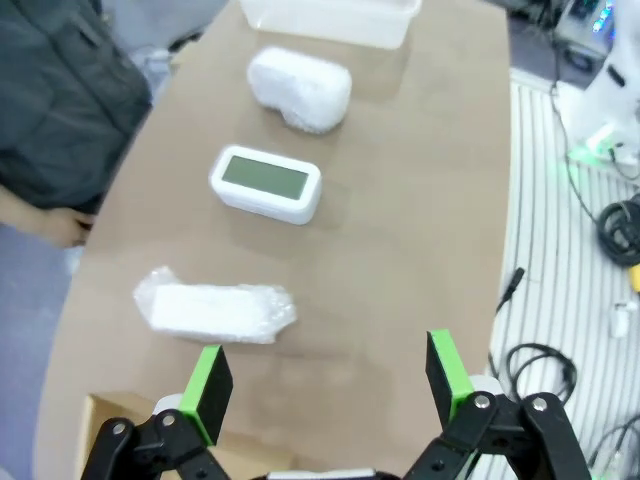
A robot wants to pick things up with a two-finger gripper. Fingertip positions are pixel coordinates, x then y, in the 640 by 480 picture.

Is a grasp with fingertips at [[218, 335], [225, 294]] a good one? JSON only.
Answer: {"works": false, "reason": "too_narrow"}

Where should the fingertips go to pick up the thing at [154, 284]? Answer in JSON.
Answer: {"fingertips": [[212, 348], [226, 281]]}

